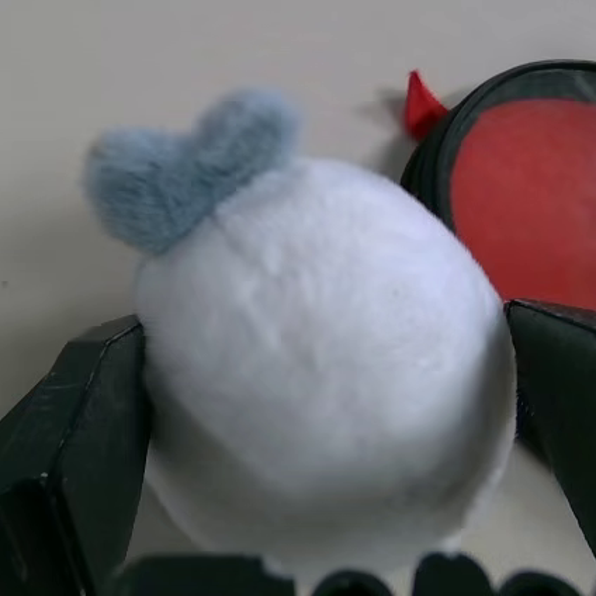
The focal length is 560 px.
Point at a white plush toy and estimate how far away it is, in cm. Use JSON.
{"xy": [324, 345], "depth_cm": 7.8}
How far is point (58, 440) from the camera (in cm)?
6.2
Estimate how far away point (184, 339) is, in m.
0.082
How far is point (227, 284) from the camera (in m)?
0.081
